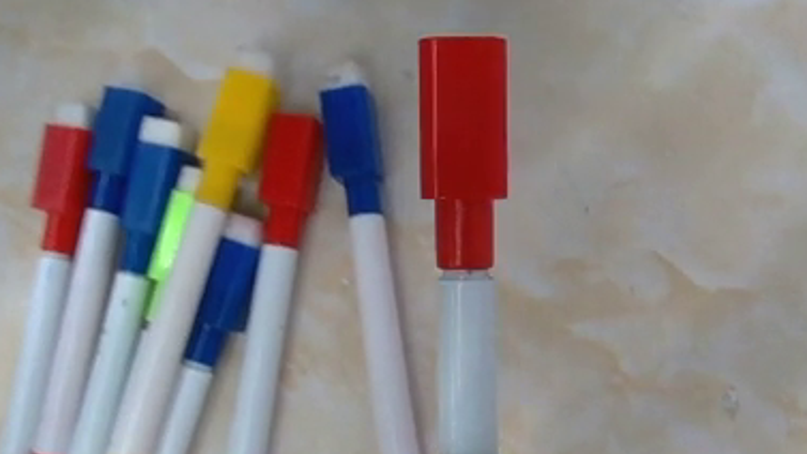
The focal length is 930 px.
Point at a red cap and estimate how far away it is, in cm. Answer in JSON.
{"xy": [463, 140], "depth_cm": 13.4}
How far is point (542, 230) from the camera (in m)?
0.238
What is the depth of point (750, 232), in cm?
23.1
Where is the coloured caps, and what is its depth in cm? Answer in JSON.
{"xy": [240, 120], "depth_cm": 23.0}
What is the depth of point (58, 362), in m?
0.242
